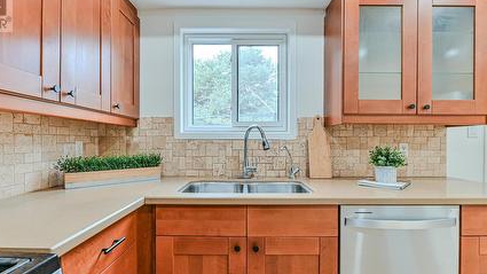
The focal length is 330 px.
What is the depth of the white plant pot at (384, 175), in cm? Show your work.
Opposite edges: (374, 174), (397, 174)
Actual size ≈ 13.8 cm
Apparent size = 397 - 374 = 23 px
Distance from the camera = focal length * actual size / apparent size = 330 * 13.8 / 23 = 198.0 cm
